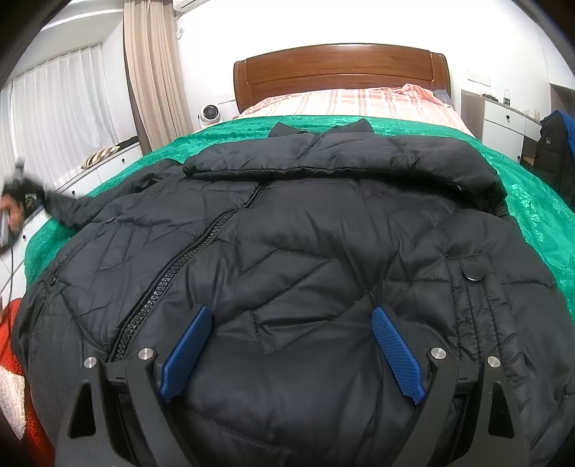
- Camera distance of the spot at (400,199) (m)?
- 0.169 metres.
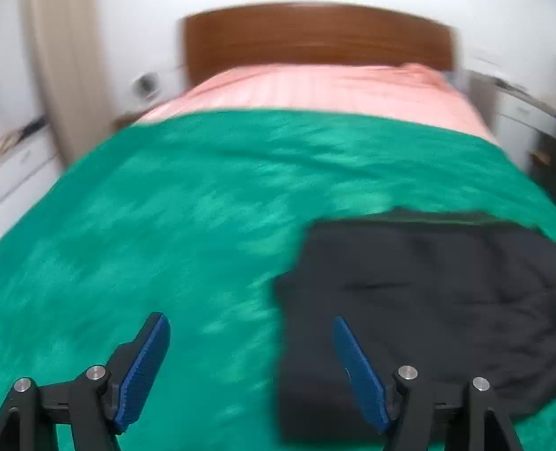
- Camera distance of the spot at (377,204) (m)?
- 0.445 metres.
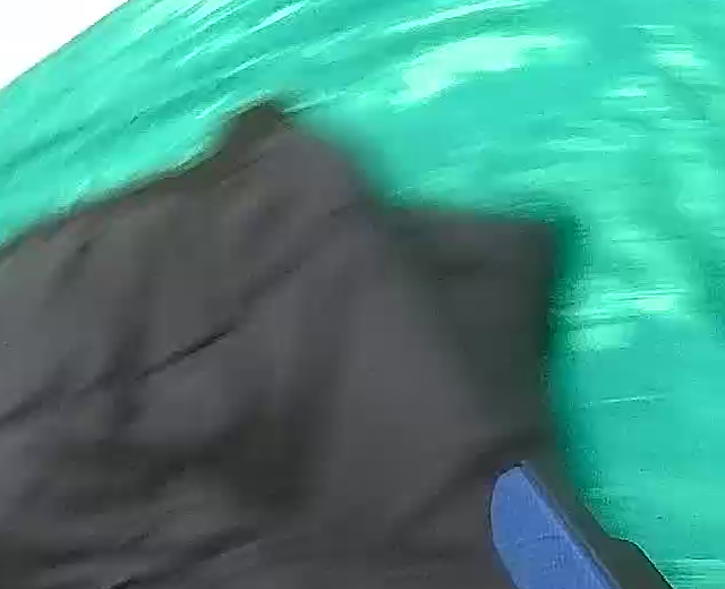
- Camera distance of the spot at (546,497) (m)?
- 0.103 metres.
